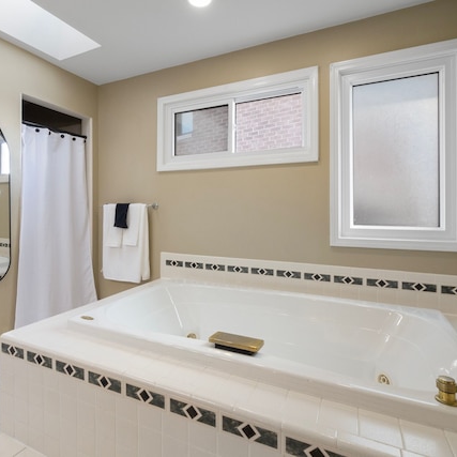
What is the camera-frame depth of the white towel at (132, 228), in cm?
268.6
